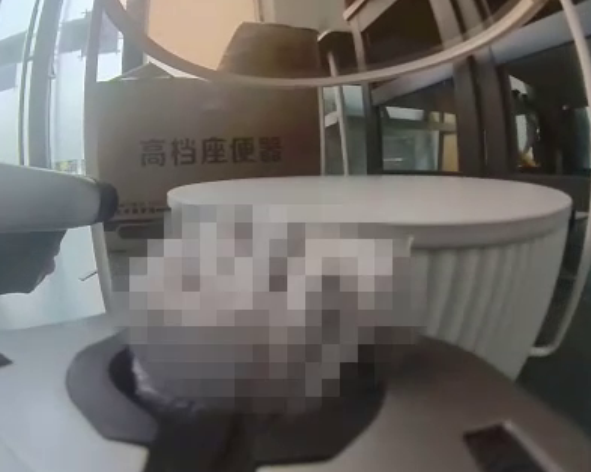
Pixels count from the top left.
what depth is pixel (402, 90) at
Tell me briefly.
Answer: Close to 54.4 cm.
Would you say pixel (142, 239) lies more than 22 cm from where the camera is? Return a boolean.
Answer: True
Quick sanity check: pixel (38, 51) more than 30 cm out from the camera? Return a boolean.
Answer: True
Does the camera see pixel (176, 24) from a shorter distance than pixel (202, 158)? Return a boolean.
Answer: False
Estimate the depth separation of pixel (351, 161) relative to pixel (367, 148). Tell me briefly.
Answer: Looks like 15.0 cm.
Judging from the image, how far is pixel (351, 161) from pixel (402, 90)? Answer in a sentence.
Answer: I'd say 35.9 cm.
